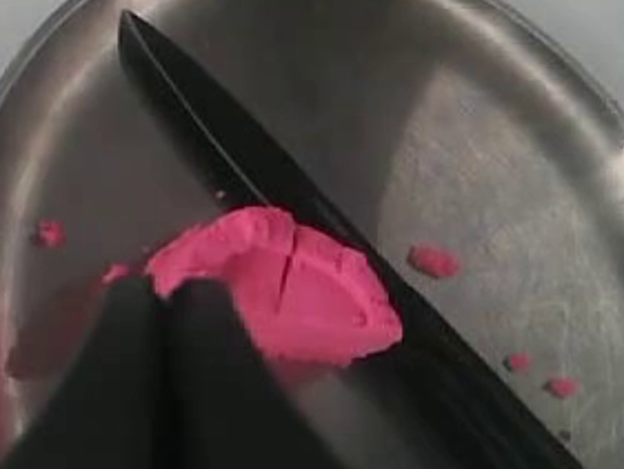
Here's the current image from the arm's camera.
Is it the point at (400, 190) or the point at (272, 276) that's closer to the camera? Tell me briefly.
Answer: Going with the point at (272, 276).
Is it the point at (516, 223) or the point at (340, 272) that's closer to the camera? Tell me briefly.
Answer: Going with the point at (340, 272).
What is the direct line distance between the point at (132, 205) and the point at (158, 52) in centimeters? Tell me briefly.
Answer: approx 5.1 centimeters
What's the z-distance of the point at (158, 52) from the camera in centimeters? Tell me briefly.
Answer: Maybe 33.0 centimeters.
